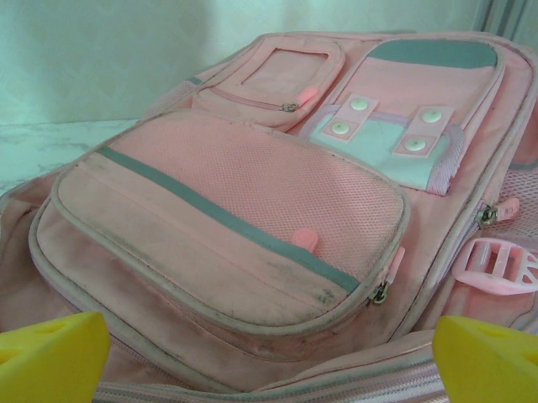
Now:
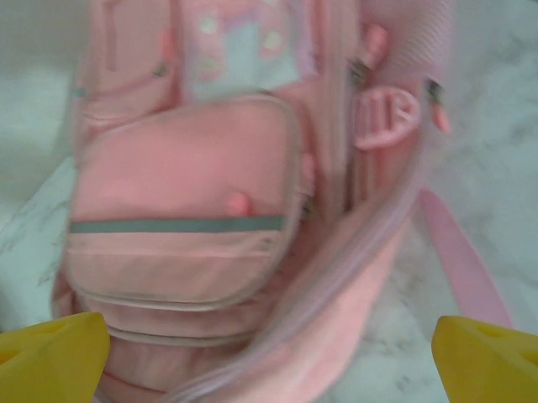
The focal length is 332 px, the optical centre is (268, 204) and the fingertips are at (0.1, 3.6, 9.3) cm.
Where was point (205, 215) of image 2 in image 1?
[265, 228]
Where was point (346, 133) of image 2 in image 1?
[452, 257]
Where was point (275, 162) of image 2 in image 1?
[371, 231]
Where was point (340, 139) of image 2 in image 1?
[445, 258]
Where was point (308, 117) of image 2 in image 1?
[416, 220]
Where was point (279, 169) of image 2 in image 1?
[372, 239]
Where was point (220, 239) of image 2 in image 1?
[268, 258]
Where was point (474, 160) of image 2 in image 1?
out of view
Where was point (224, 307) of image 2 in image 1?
[225, 328]
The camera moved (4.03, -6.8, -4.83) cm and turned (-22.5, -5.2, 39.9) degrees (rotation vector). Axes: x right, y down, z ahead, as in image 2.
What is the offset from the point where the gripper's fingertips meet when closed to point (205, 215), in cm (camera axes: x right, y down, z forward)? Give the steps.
Same point in image 1: (265, 228)
Lens distortion: small
With the camera's turn undone = (265, 228) rotated by (22.5, 5.2, -39.9) degrees = (265, 90)
Parallax in y = 90 - 215 = -125 px
Pixels from centre = 90 - 204 = -114 px
Depth = (focal length * move down - pixels from centre * move ahead) / parallax = (332 * (-6.8) - (-114) * (-4.83)) / (-125) = (-2257.6 - 550.62) / (-125) = -2808.22 / (-125) = 22.5 cm
Right of the camera = (x - centre x) * depth / focal length = (205 - 268) * 22.5 / 332 = -4.3 cm
Down from the camera = (y - centre y) * depth / focal length = (215 - 204) * 22.5 / 332 = 0.7 cm
Offset = (right, down, depth) - fingertips = (-4.3, 0.7, 22.5) - (0.1, 3.6, 9.3) = (-4.4, -2.9, 13.2) cm
Would the fingertips close on that exact spot? no
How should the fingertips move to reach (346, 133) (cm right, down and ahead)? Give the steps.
Same point in image 1: (452, 257)
Lens distortion: small
With the camera's turn undone = (452, 257) rotated by (22.5, 5.2, -39.9) degrees = (453, -31)
Parallax in y = -31 - 133 = -164 px
Pixels from centre = -31 - 204 = -235 px
Depth = (focal length * move down - pixels from centre * move ahead) / parallax = (332 * (-6.8) - (-235) * (-4.83)) / (-164) = (-2257.6 - 1135.05) / (-164) = -3392.65 / (-164) = 20.7 cm
Right of the camera = (x - centre x) * depth / focal length = (346 - 268) * 20.7 / 332 = 4.9 cm
Down from the camera = (y - centre y) * depth / focal length = (133 - 204) * 20.7 / 332 = -4.4 cm
Offset = (right, down, depth) - fingertips = (4.9, -4.4, 20.7) - (0.1, 3.6, 9.3) = (4.8, -8.0, 11.4) cm
Would the fingertips close on that exact spot? no
